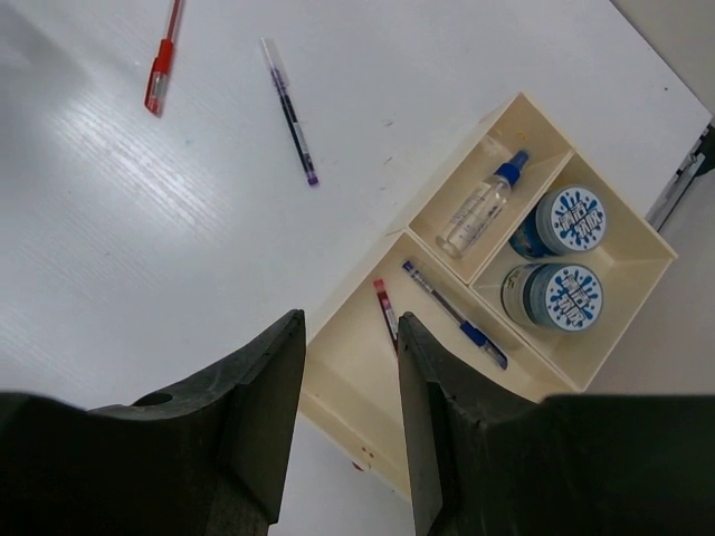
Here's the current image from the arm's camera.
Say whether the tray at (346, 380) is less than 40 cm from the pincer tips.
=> yes
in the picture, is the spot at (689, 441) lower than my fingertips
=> yes
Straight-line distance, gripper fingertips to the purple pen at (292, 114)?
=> roughly 30.9 cm
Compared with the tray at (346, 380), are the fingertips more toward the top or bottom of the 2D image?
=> top
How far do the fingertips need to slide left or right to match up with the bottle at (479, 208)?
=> right 11.2 cm
